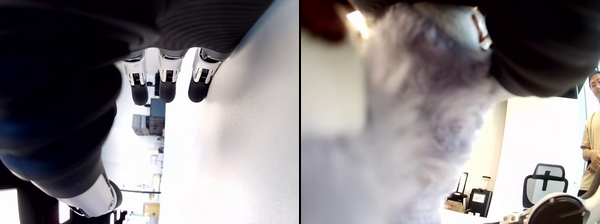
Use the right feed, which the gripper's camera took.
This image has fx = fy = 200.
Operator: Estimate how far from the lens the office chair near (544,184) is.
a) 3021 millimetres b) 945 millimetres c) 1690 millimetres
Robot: c) 1690 millimetres
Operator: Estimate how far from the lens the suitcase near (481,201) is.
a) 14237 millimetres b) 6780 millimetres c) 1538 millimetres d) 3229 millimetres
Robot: d) 3229 millimetres
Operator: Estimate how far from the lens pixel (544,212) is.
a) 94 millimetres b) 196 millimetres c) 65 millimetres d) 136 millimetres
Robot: d) 136 millimetres
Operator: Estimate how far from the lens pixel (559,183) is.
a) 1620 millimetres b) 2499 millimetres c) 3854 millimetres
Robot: a) 1620 millimetres
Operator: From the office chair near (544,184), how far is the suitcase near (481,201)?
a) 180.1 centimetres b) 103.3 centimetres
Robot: a) 180.1 centimetres
